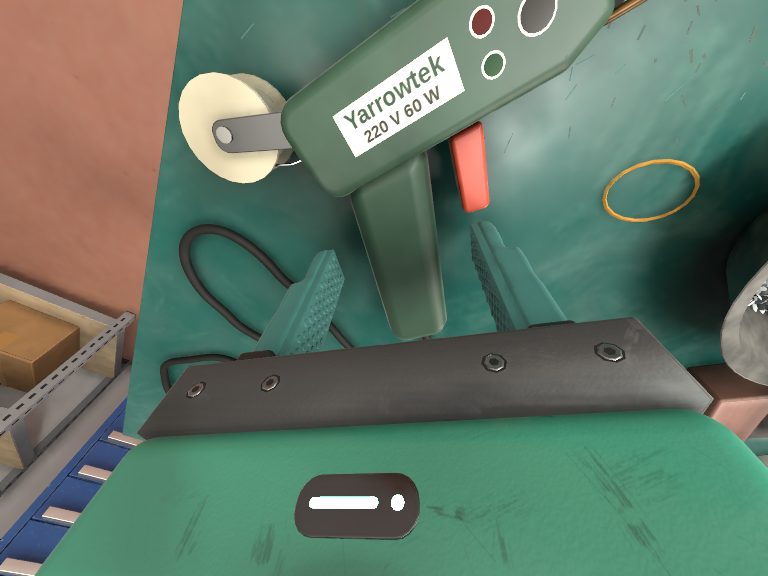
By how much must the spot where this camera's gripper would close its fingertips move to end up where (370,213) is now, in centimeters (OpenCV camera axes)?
(-1.6, -1.5, -2.3)

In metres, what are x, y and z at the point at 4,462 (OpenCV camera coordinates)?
(-1.455, 0.669, 1.090)

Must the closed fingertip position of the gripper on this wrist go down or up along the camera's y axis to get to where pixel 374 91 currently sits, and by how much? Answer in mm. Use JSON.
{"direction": "up", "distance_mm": 51}

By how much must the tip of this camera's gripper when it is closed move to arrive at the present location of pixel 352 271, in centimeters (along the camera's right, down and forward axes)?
(-3.1, 0.7, 3.8)

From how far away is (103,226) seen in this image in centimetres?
104.8

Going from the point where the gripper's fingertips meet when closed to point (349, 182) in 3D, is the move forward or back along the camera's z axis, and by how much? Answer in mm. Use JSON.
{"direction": "back", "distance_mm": 32}

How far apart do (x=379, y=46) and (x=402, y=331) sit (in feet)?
0.430

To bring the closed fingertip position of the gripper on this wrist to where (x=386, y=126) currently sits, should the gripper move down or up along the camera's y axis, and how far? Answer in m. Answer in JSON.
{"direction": "up", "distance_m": 0.042}

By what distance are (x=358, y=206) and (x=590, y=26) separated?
96mm

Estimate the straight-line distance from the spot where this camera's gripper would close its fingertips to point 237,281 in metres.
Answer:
0.125

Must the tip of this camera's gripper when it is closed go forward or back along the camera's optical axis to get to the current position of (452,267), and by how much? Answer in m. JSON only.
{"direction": "forward", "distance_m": 0.031}

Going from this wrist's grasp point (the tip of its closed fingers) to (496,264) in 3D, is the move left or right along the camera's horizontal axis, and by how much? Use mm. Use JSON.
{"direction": "right", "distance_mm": 32}

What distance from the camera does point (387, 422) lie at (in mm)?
54

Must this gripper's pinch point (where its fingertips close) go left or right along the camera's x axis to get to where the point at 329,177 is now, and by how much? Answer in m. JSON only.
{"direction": "left", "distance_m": 0.033}

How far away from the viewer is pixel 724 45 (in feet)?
0.372

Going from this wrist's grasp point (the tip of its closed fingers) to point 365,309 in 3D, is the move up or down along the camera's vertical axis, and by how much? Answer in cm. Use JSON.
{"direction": "down", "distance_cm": 3.4}

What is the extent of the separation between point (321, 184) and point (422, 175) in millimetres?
43

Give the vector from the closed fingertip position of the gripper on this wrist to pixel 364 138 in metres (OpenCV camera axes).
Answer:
(-0.017, -0.039, -0.042)

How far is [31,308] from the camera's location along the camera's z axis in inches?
46.65

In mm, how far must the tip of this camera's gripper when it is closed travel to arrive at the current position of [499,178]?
64
